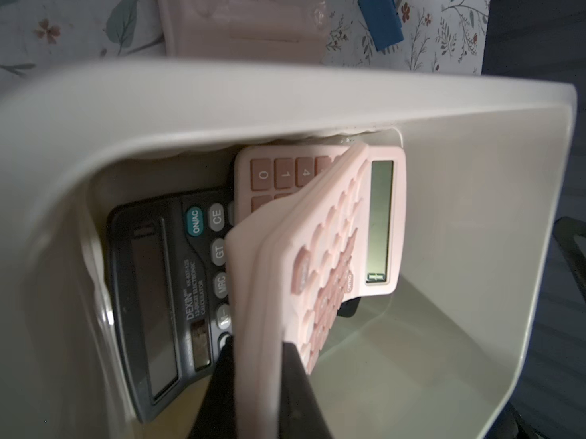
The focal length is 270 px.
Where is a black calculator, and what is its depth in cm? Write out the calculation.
Position in the image: (168, 279)
Edge pixels: (169, 195), (169, 402)
Span in pixels = 402 - 195 = 207 px
Real span: about 12.2 cm
Depth = focal length * real span / span in pixels = 270 * 12.2 / 207 = 15.9 cm
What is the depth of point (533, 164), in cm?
17.2
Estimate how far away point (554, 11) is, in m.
0.380
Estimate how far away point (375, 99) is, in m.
0.064
